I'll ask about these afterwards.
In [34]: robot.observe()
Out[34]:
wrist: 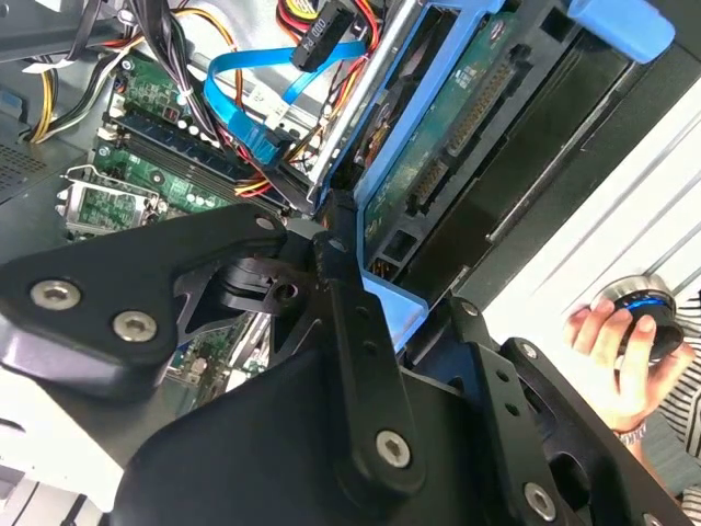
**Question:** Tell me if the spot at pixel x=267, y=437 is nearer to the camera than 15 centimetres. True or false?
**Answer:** True

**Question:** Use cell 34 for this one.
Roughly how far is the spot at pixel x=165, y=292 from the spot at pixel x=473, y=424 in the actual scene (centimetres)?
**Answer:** 6.1 centimetres

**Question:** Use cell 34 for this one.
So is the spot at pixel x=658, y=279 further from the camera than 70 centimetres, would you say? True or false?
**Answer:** False

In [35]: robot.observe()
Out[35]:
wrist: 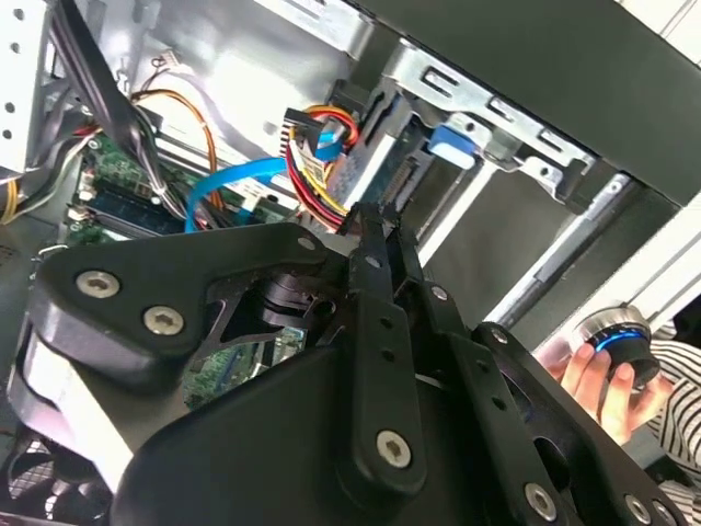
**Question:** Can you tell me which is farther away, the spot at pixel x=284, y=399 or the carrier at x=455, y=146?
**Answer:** The carrier at x=455, y=146

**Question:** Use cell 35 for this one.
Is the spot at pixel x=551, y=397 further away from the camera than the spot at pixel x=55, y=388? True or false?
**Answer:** True

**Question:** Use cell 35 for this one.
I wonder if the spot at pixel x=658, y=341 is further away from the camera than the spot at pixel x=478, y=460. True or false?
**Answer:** True

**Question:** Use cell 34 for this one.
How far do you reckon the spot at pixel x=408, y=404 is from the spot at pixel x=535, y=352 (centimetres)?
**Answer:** 6.1 centimetres

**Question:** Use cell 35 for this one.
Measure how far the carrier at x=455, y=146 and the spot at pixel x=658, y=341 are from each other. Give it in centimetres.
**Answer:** 70.4 centimetres

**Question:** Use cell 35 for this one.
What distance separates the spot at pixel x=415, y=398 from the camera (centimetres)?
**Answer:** 7.4 centimetres

